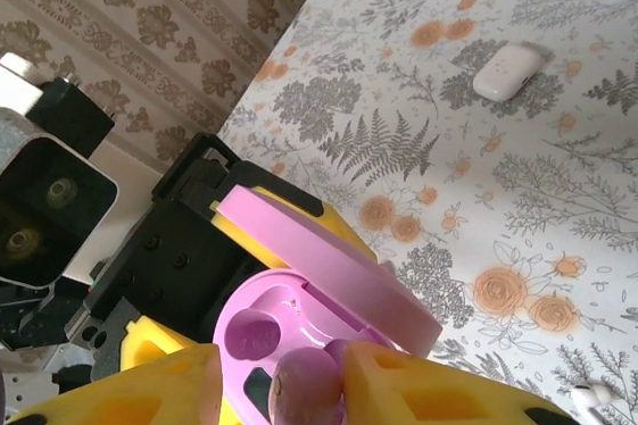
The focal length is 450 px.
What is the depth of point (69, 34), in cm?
63.3
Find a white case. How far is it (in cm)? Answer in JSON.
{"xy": [507, 71], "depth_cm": 42.8}
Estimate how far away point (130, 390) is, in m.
0.071
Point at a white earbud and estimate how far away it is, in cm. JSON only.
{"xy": [595, 405], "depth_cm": 29.8}
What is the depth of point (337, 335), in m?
0.108
